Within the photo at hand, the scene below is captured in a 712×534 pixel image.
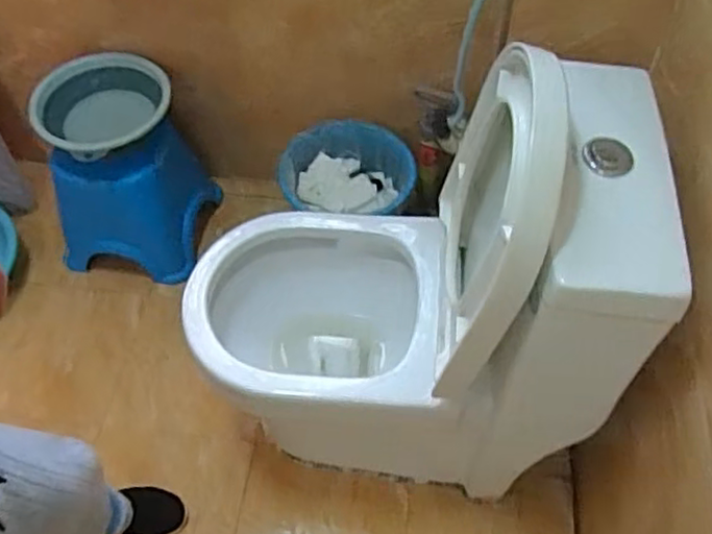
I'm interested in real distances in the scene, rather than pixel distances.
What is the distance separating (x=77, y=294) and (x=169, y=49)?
58.5 centimetres

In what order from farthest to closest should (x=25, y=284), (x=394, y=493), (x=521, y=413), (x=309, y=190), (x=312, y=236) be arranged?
(x=25, y=284), (x=309, y=190), (x=394, y=493), (x=312, y=236), (x=521, y=413)

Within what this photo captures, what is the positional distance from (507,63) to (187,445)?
0.966 m

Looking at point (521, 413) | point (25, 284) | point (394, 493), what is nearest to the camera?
point (521, 413)

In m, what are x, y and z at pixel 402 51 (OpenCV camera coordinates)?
(0.092, -0.421, 1.373)

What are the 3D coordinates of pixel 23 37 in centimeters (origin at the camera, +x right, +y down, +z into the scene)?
(-67.5, -46.7, 146.5)

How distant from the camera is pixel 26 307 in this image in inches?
61.89

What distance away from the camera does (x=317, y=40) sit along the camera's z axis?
1.419m

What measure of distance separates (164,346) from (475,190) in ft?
2.829

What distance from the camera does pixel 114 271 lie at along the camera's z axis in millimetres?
1656

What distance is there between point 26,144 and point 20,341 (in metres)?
0.541

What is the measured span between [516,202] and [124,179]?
2.747 feet

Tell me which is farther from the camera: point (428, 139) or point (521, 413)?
point (428, 139)

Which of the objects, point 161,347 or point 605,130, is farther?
point 161,347

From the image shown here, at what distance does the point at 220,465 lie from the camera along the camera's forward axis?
1.368m

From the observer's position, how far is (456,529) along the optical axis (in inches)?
49.32

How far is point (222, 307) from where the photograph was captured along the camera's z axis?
1.276 metres

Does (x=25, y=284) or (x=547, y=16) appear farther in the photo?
(x=25, y=284)

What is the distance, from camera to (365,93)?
148.2 centimetres

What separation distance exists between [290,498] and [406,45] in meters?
0.888

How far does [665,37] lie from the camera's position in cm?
100.3

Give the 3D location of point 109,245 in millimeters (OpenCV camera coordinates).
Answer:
(-529, -46, 1543)

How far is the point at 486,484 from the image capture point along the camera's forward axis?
125.4 cm
